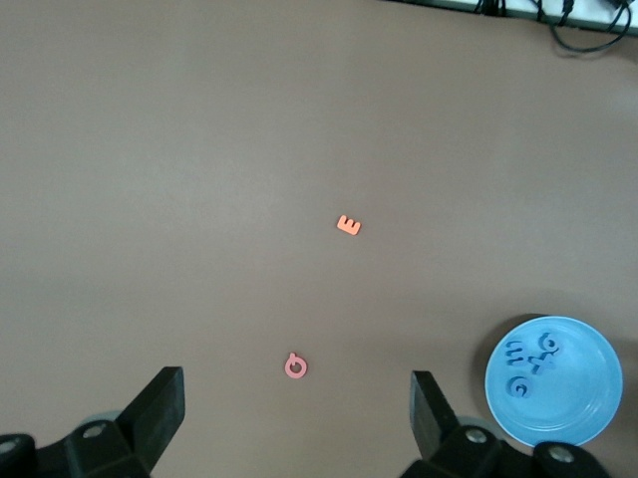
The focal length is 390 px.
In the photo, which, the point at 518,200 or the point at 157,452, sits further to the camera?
the point at 518,200

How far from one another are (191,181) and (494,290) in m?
0.49

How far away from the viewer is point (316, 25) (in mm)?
587

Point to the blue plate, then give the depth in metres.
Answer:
[588,419], 0.568 metres

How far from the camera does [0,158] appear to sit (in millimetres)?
602

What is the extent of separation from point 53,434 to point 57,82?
21.84 inches

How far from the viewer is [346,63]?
587 mm

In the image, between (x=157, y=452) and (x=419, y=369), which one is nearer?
(x=157, y=452)

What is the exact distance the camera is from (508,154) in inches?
22.91

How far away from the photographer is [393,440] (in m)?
0.59

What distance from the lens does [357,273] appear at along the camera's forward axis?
59.0 cm

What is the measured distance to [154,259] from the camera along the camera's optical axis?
59.8cm

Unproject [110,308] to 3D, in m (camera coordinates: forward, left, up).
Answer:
(0.601, 0.332, -0.102)

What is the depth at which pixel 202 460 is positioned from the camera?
0.60 metres

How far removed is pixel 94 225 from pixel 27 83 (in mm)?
246

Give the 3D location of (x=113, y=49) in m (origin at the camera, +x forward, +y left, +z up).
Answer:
(0.595, 0.325, 0.302)

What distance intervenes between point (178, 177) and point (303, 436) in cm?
44.5
